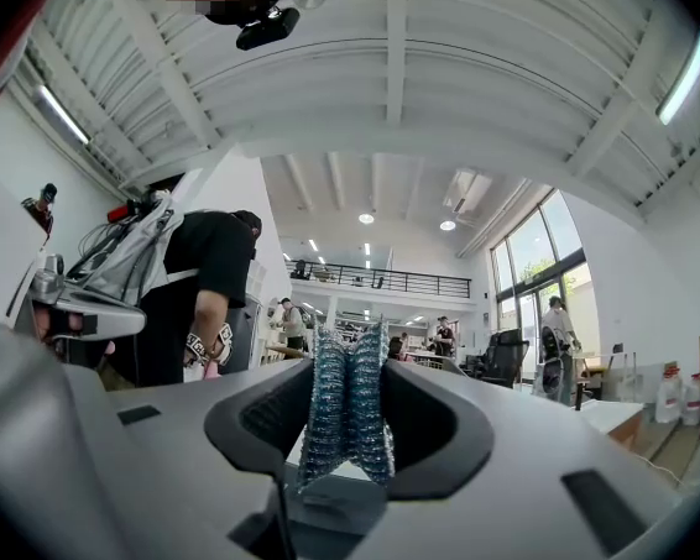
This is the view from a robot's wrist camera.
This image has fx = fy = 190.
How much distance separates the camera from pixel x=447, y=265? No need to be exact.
about 5.6m
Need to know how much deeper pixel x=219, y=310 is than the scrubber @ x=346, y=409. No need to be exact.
about 0.4m
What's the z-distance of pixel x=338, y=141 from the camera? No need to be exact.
about 1.2m
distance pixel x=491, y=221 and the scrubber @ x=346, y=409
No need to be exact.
about 5.4m
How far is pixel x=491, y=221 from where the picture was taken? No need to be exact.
about 3.9m
